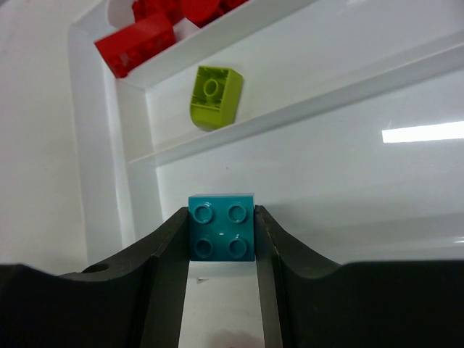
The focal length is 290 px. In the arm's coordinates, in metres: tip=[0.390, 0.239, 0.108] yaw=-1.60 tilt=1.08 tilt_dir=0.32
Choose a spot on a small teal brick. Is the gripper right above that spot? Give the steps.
Small teal brick: pixel (221, 222)
Where the gripper would land: (223, 213)
Offset right in the picture ≈ 0.007 m
Offset up in the picture ≈ -0.004 m
Picture right, in the arm's axes = (cos(yaw), sin(yaw)) = (cos(-1.60), sin(-1.60)) = (-0.029, -1.000)
Picture up, in the arm's axes = (-sin(yaw), cos(yaw)) = (1.000, -0.029)
Move = offset right × picture right + offset up × picture up = 0.007 × (-0.029, -1.000) + (-0.004) × (1.000, -0.029) = (-0.004, -0.007) m
Goal = tip + move = (0.390, 0.239) + (-0.004, -0.007) = (0.386, 0.232) m
Length of the move = √((-0.004)² + (-0.007)²) = 0.008 m
Lined up (within 0.02 m)? 0.008 < 0.02, so yes
